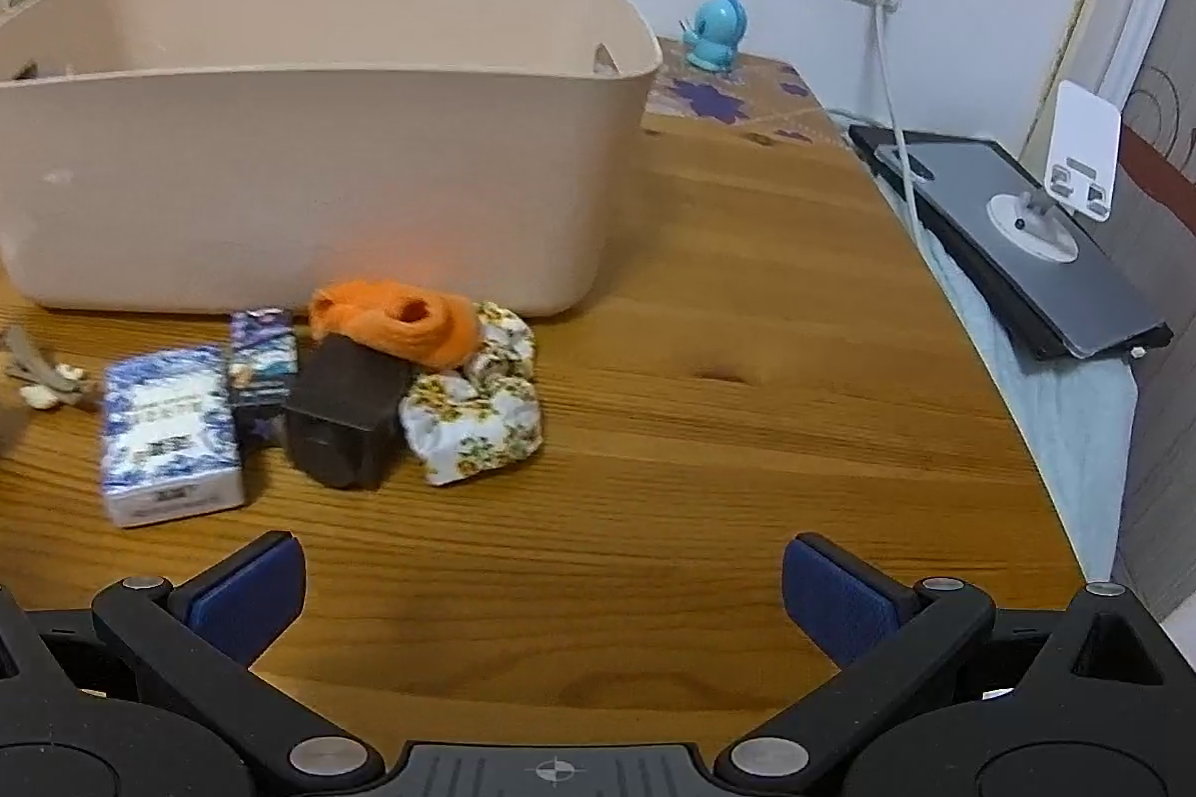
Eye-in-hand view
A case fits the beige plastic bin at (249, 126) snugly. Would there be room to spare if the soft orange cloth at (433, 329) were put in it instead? Yes.
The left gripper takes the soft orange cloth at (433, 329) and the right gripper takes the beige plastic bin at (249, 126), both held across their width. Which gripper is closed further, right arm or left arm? Left arm.
